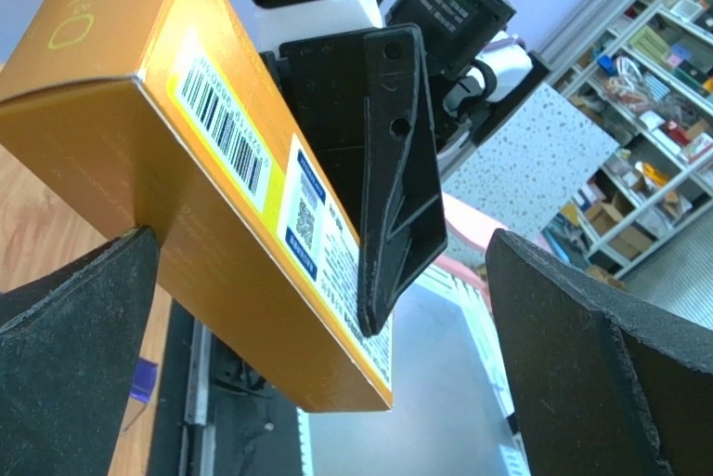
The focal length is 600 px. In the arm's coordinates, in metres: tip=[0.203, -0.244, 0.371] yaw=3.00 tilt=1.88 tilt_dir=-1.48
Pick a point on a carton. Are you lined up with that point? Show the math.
Carton: at (182, 178)
Going straight down, the gripper lands: below the picture
Gap right in the picture ≈ -0.039 m
Gap up in the picture ≈ -0.011 m (measured in the arm's xy plane; from this camera angle, the point appears above the landing spot)
Picture right, in the arm's axes = (cos(yaw), sin(yaw)) = (cos(3.00), sin(3.00)) = (-0.990, 0.141)
Picture up, in the arm's axes = (-sin(yaw), cos(yaw)) = (-0.141, -0.990)
Move = gap right * picture right + gap up * picture up = -0.039 * (-0.990, 0.141) + (-0.011) * (-0.141, -0.990) = (0.040, 0.005) m
Goal = tip + move = (0.203, -0.244) + (0.040, 0.005) = (0.243, -0.239) m
Length of the move = sqrt(0.040^2 + 0.005^2) = 0.040 m
Lined up (within 0.02 m)? 0.040 >= 0.02, so no
